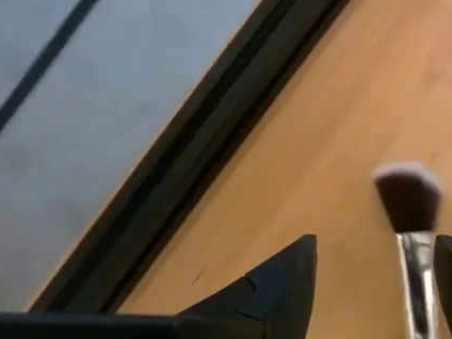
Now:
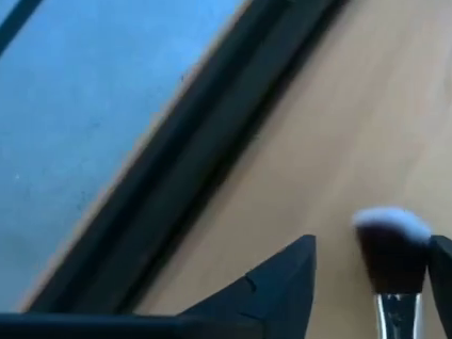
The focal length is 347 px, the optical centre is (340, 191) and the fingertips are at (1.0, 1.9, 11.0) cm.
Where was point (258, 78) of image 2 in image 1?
[267, 63]
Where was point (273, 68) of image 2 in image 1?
[280, 55]
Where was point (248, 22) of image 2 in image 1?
[261, 14]
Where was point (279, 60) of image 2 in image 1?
[286, 47]
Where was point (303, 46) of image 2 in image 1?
[307, 36]
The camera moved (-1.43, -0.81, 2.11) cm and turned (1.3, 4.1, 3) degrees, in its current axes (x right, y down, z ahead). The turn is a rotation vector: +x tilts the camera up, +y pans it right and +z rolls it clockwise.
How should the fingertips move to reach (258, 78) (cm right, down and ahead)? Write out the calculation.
In image 1: (267, 63)
Lens distortion: small
Corrected for the turn = (267, 63) rotated by (-1.3, -4.1, -3) degrees = (235, 74)
Shift in x = 235 − 258 = -23 px
Pixels from centre = 235 − 340 = -105 px
Depth = (focal length × move right − pixels from centre × move ahead) / shift = (347 × (-1.43) − (-105) × 2.11) / (-23) = (-496.21 − (-221.55)) / (-23) = -274.66 / (-23) = 11.9 cm
Right of the camera = (x − centre x) × depth / focal length = (258 − 340) × 11.9 / 347 = -2.8 cm
Down from the camera = (y − centre y) × depth / focal length = (78 − 191) × 11.9 / 347 = -3.9 cm
Offset = (right, down, depth) − fingertips = (-2.8, -3.9, 11.9) − (1.0, 1.9, 11.0) = (-3.8, -5.8, 0.9) cm
Between the fingers? no
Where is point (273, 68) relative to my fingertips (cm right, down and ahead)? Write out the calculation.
In image 1: (280, 55)
Lens distortion: small
Corrected for the turn = (280, 55) rotated by (-1.3, -4.1, -3) degrees = (248, 66)
Shift in x = 248 − 273 = -25 px
Pixels from centre = 248 − 340 = -92 px
Depth = (focal length × move right − pixels from centre × move ahead) / shift = (347 × (-1.43) − (-92) × 2.11) / (-25) = (-496.21 − (-194.12)) / (-25) = -302.09 / (-25) = 12.1 cm
Right of the camera = (x − centre x) × depth / focal length = (273 − 340) × 12.1 / 347 = -2.3 cm
Down from the camera = (y − centre y) × depth / focal length = (68 − 191) × 12.1 / 347 = -4.3 cm
Offset = (right, down, depth) − fingertips = (-2.3, -4.3, 12.1) − (1.0, 1.9, 11.0) = (-3.3, -6.2, 1.1) cm
Between the fingers? no
